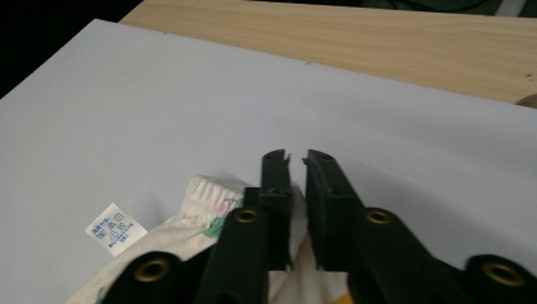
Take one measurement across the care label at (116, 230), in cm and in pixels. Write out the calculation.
True size ≈ 1.9 cm
Endpoints: (104, 244), (128, 217)
Size in the image = √((128 - 104)² + (244 - 217)²) = 36 px
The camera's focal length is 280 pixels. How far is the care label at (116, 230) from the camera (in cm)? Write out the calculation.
Depth = focal length × true size / size in the image = 280 × 1.9 / 36 = 14.8 cm
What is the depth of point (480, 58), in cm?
18.5
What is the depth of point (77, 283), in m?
0.169
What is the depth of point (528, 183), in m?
0.116
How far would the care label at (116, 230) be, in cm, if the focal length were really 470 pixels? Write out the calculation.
Depth = focal length × true size / size in the image = 470 × 1.9 / 36 = 24.8 cm
